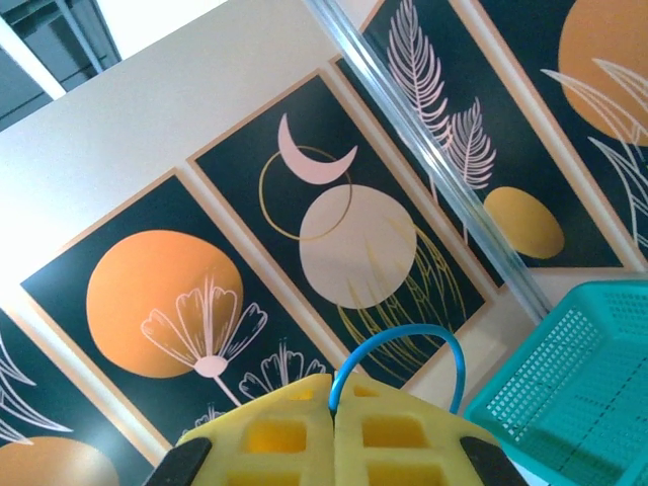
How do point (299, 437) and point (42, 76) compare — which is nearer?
point (299, 437)

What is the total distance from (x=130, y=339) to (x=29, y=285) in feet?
0.588

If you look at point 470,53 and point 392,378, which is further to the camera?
point 392,378

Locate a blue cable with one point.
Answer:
(405, 328)

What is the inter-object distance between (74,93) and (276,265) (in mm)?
454

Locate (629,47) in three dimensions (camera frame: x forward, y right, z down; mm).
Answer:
(462, 356, -233)

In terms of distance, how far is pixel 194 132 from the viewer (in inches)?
28.74

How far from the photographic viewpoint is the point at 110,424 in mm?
676

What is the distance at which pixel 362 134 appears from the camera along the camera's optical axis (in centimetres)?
82.8

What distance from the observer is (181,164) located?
72.2 cm

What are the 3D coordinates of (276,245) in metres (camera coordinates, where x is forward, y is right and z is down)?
(0.770, -0.090, -0.003)

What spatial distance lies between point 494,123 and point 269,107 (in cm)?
41.3

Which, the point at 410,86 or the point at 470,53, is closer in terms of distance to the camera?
the point at 470,53

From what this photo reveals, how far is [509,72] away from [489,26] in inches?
2.88

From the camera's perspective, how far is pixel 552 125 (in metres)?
0.603

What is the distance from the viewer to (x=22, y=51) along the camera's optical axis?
197.3 centimetres

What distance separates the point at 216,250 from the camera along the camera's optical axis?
736mm

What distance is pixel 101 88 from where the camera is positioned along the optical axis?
2.237 ft
